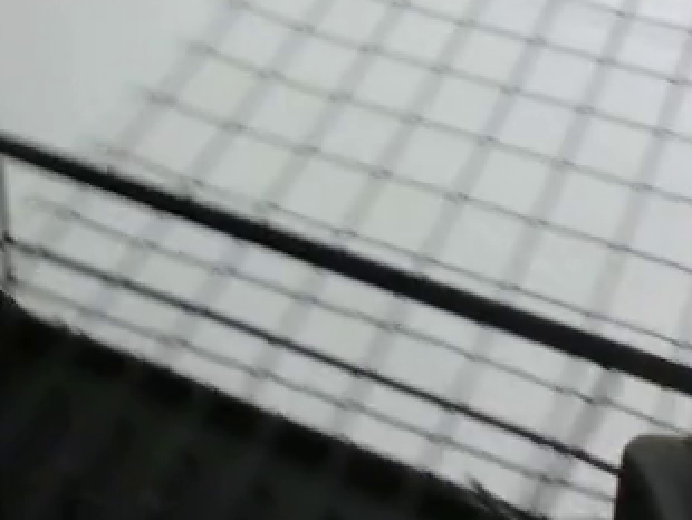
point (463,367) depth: 23.5 inches
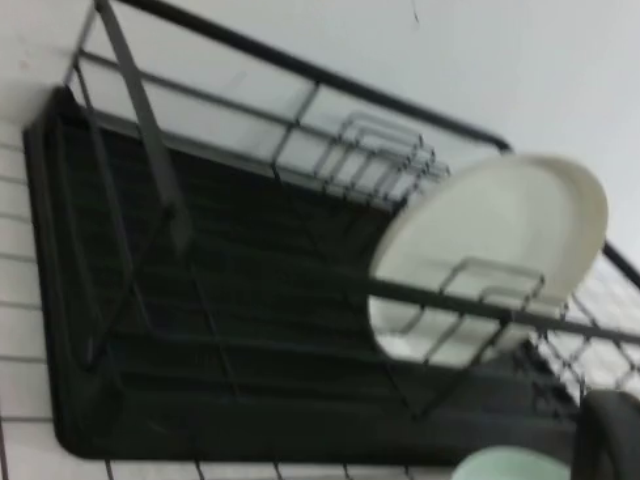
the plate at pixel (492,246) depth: 21.7 inches
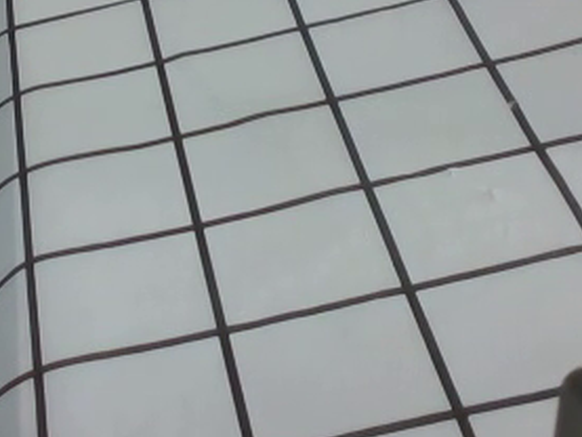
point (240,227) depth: 13.5 inches
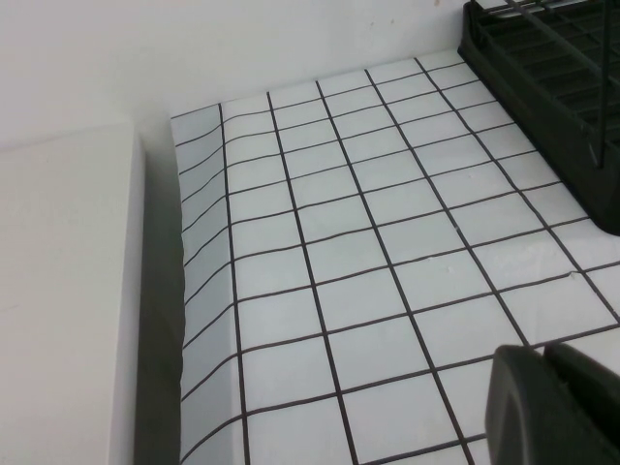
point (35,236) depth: 16.7 inches
